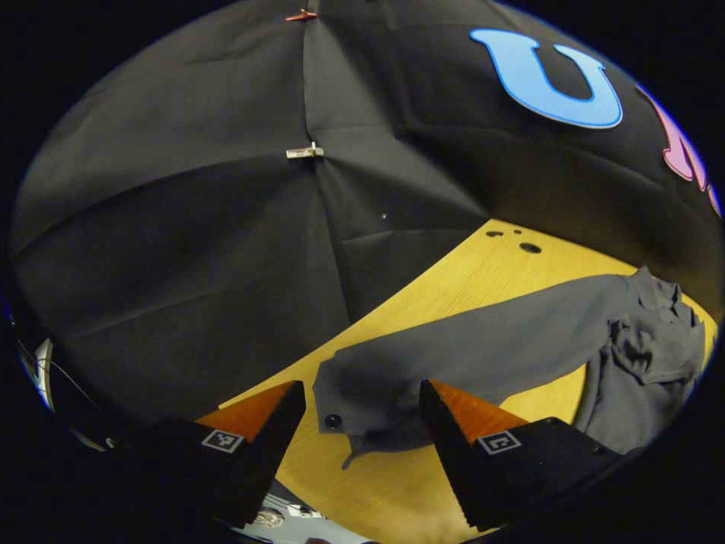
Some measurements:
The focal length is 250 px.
camera to the spot at <460, 315> distance pls
I need it in centimetres. A rough figure will do. Reply in plain English.
The z-distance from the camera to the spot at <460, 315> is 29 centimetres.
Okay, the spot at <514, 198> versus the spot at <212, 159>: which one's closer to the camera? Reply in plain English.
Of the two, the spot at <514, 198> and the spot at <212, 159>, the one nearest the camera is the spot at <212, 159>.
Between the spot at <537, 142> and the spot at <386, 273>, which is nearer the lens? Reply in plain English.
The nearer to the camera, of the spot at <386, 273> and the spot at <537, 142>, is the spot at <537, 142>.
The spot at <185, 175> is it farther from camera than the spot at <387, 383>? Answer yes or no.
Yes
What is the direct line distance between the spot at <212, 159> and the spot at <387, 383>? I need it in centimetres. A rough figure will do. Reply in plain English.
The real-world distance between the spot at <212, 159> and the spot at <387, 383> is approximately 55 centimetres.
